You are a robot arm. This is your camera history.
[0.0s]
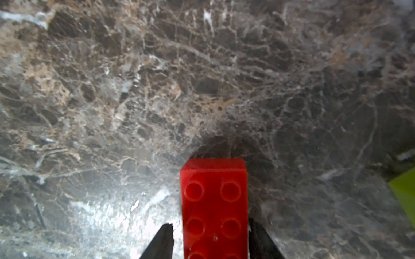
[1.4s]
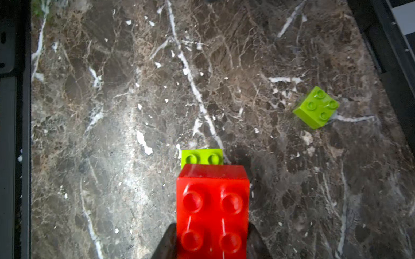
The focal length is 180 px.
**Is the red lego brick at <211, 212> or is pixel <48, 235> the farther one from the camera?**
Pixel <48, 235> is further.

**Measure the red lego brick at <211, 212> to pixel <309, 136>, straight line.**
Just about 18.1cm.

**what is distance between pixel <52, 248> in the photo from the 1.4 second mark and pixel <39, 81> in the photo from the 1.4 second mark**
18.8cm

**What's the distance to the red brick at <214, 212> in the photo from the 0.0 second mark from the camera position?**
8.2cm from the camera.

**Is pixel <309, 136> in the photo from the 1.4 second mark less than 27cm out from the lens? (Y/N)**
Y

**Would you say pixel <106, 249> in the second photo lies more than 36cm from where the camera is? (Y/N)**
N

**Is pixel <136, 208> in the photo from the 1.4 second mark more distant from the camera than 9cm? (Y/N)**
Y

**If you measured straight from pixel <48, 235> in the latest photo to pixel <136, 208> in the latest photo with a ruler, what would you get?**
It comes to 10.4cm.

